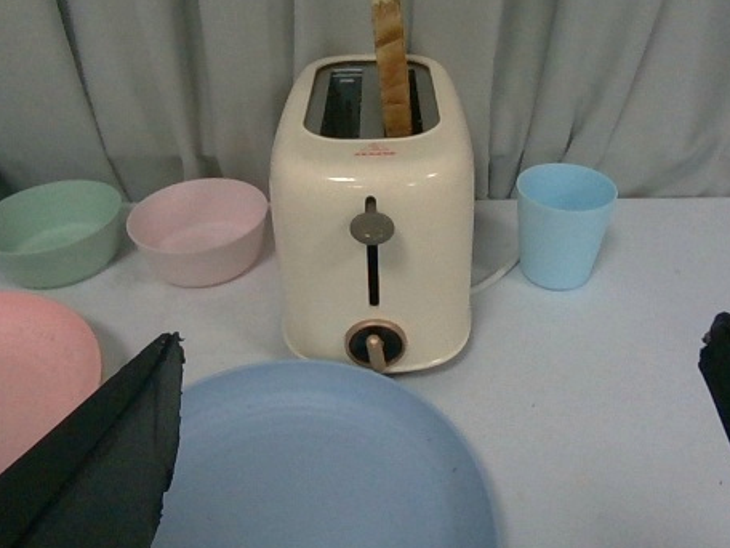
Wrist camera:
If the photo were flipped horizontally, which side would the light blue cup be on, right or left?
left
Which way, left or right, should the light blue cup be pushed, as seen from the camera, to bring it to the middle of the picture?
left
